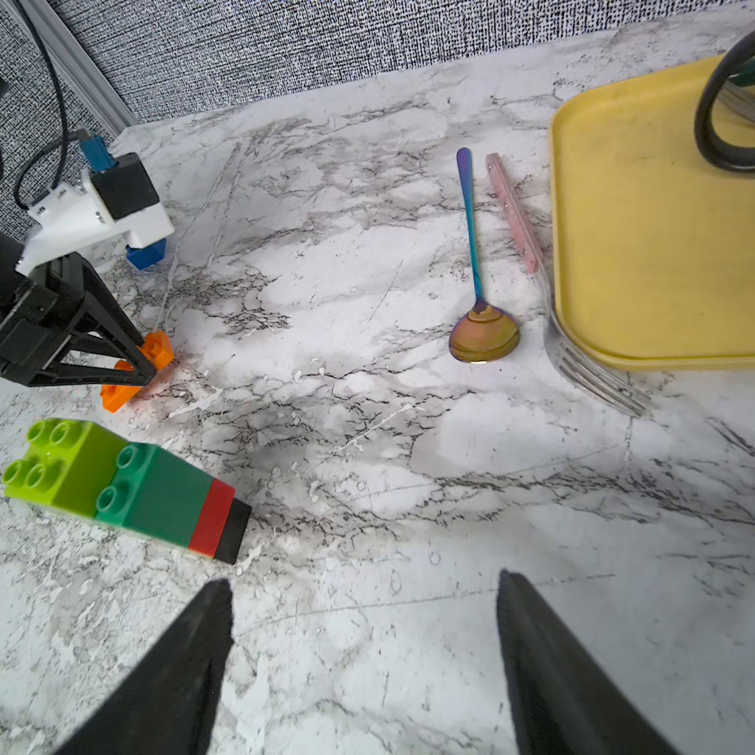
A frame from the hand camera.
How far forward must the end effector still travel before its fingertips come level with the pink-handled fork seen at (587, 372)?
a. 6 cm
b. 13 cm
Answer:
b. 13 cm
is the pink-handled fork seen at (587, 372) on the gripper's right side
a. Yes
b. No
Answer:
a. Yes
